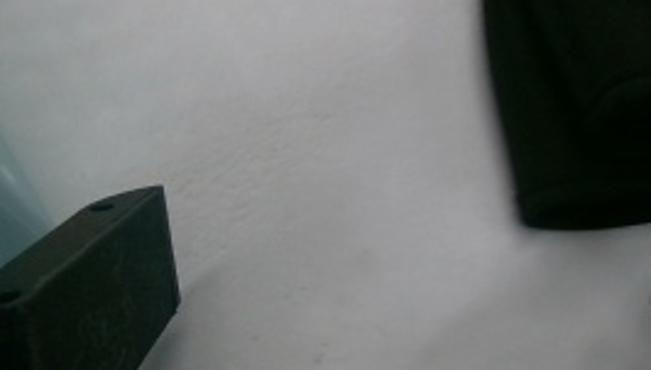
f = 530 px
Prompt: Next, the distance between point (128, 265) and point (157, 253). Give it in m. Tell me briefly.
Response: approx 0.008 meters

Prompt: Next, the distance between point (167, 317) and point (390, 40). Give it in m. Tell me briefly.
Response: approx 0.091 meters

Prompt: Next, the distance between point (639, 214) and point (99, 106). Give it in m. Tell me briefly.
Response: approx 0.128 meters

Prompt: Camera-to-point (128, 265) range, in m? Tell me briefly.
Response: Around 0.080 meters.

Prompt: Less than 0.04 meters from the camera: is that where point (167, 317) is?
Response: No

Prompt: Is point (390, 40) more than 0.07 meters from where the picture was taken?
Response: Yes

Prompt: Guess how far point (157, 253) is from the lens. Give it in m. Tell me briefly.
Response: Maybe 0.088 meters.

